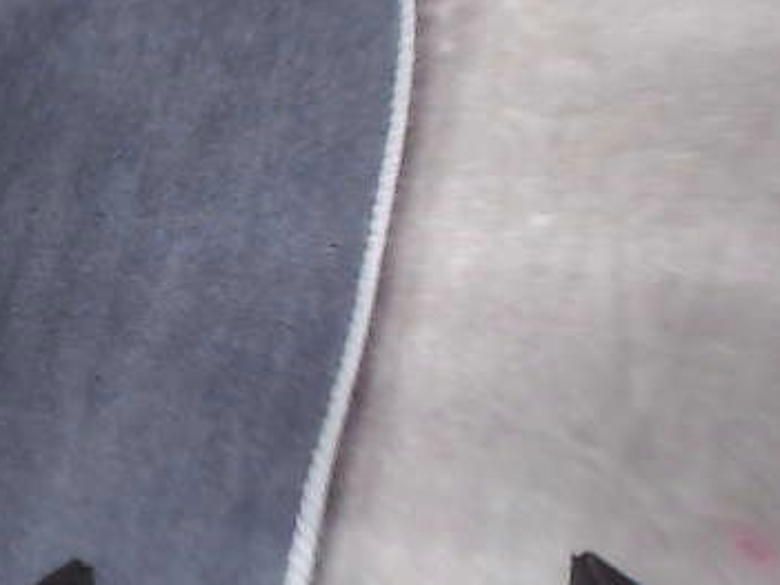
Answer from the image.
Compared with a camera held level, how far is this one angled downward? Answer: 61°
